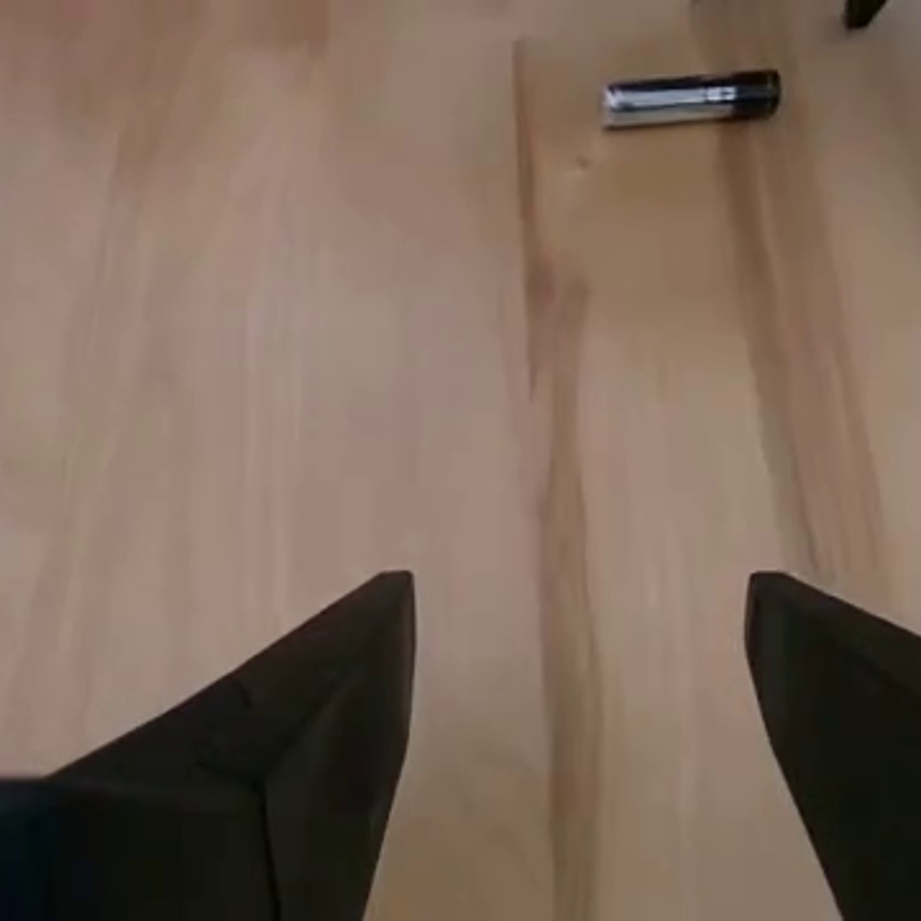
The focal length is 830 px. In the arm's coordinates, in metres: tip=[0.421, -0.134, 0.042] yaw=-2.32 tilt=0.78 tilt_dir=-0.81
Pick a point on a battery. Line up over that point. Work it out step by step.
Battery: pixel (712, 98)
Going straight down, the gripper lands at: (559, 682)
Gap right in the picture ≈ 0.039 m
Gap up in the picture ≈ 0.137 m
Picture right, in the arm's axes = (cos(yaw), sin(yaw)) = (cos(-2.32), sin(-2.32)) = (-0.681, -0.732)
Picture up, in the arm's axes = (-sin(yaw), cos(yaw)) = (0.732, -0.681)
Move = gap right × picture right + gap up × picture up = 0.039 × (-0.681, -0.732) + 0.137 × (0.732, -0.681) = (0.074, -0.122) m
Goal = tip + move = (0.421, -0.134) + (0.074, -0.122) = (0.495, -0.256) m
Distance to move = √(0.074² + (-0.122)²) = 0.143 m
Already lined up (within 0.02 m)? 0.143 ≥ 0.02, so no
